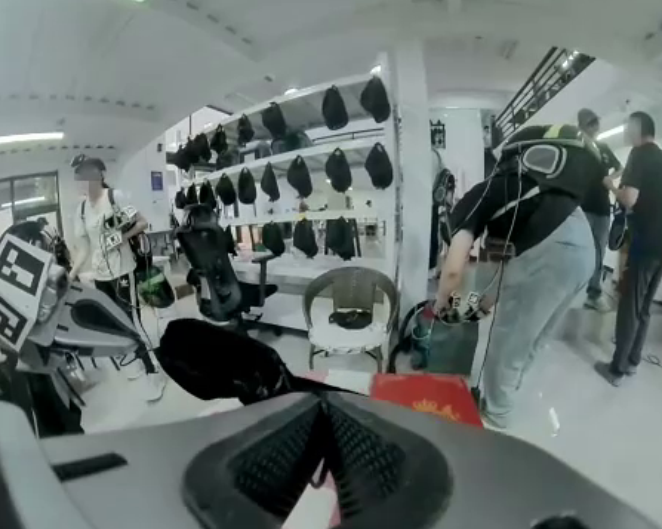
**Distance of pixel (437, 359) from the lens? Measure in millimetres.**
About 1236 millimetres from the camera.

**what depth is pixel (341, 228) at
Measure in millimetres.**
Roughly 1364 millimetres from the viewpoint.

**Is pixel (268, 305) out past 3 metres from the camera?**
No

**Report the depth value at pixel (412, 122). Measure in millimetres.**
Approximately 1443 millimetres.

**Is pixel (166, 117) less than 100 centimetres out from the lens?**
No

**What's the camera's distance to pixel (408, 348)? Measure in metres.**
I'd say 1.54 metres.

